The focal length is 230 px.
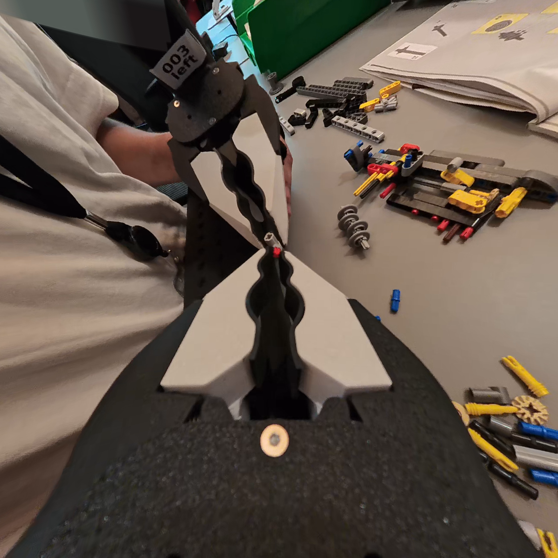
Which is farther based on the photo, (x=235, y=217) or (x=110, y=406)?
(x=235, y=217)

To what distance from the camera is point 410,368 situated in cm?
6.8

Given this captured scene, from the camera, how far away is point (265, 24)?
1.229ft

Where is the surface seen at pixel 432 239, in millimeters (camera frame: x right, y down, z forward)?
(118, -31, 181)

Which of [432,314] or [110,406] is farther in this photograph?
[432,314]

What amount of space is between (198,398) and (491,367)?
0.519ft

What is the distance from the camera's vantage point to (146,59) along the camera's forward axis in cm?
15.8

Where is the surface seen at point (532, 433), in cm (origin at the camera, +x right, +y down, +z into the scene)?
(12.0, 7.3, 11.1)

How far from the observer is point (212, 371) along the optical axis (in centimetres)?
6.8

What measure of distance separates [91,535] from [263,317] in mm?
154

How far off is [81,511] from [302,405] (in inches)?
5.08

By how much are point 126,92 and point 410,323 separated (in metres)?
1.393

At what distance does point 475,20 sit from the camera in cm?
27.7

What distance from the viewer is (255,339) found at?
0.078m

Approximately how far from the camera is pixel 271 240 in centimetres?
15.9

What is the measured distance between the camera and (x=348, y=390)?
2.49 inches

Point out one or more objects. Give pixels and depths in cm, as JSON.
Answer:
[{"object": "green bin", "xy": [302, 30], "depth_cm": 39.4}, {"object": "grey gear shaft", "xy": [353, 226], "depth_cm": 19.7}, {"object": "printed tag", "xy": [178, 62], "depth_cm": 17.3}]

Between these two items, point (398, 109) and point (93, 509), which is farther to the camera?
point (398, 109)
